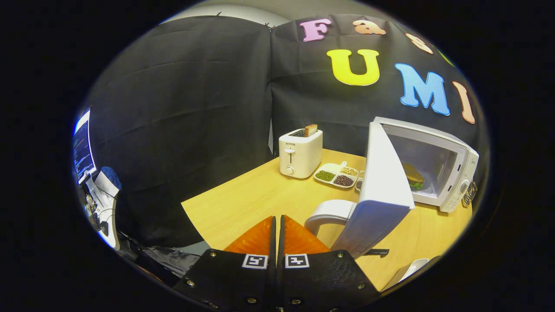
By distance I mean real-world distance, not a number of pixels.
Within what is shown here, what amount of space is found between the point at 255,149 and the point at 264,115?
29.2 cm

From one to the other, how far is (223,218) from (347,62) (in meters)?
1.03

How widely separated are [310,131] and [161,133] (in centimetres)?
68.3

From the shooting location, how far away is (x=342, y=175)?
1.656ft

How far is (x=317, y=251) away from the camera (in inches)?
3.11

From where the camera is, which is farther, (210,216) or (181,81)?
(181,81)

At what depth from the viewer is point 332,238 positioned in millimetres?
251

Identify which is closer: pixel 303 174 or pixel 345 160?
pixel 303 174

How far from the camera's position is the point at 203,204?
368 mm

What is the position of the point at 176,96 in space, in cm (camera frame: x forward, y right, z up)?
(48.6, -51.7, 36.7)

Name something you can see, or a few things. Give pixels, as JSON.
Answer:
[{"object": "microwave", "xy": [438, 165]}]

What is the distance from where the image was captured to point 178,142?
57.8 centimetres

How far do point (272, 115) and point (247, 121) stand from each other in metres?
0.25

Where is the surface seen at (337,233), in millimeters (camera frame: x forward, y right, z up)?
(261, 125, -184)

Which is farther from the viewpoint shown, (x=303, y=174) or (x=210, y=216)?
(x=303, y=174)

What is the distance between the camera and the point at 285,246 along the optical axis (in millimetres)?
87

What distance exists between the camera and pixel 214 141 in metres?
0.74

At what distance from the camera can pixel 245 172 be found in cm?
96.9
